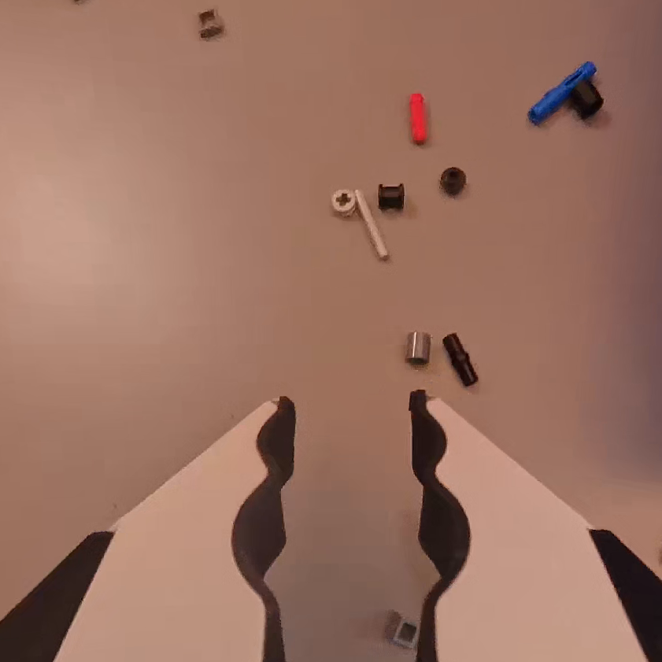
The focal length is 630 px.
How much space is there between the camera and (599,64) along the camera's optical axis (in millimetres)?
222

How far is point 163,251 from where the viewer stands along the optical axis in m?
0.220

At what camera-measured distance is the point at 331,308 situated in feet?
0.676

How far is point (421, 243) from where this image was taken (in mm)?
209

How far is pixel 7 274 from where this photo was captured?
22.5 cm

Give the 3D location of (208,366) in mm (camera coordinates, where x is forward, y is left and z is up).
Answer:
(205, 38, -14)

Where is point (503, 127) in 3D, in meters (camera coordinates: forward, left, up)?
(0.219, -0.056, 0.061)

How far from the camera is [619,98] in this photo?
217 millimetres

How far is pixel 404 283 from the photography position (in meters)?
0.206

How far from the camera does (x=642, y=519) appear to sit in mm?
172

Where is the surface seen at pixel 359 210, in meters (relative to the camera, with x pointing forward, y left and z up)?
(0.215, -0.010, 0.035)

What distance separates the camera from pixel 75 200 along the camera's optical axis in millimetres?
231
